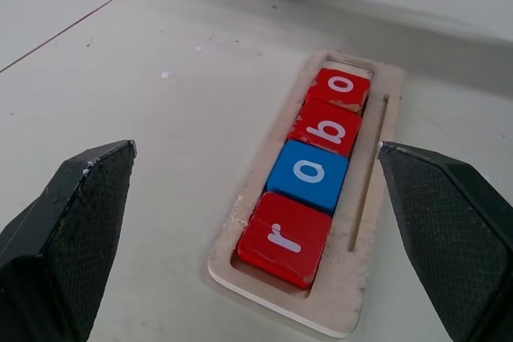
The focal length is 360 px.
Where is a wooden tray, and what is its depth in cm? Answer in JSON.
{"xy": [327, 307], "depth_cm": 13.1}
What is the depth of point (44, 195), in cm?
6.7
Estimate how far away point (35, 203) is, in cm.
6.5
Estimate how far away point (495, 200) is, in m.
0.067
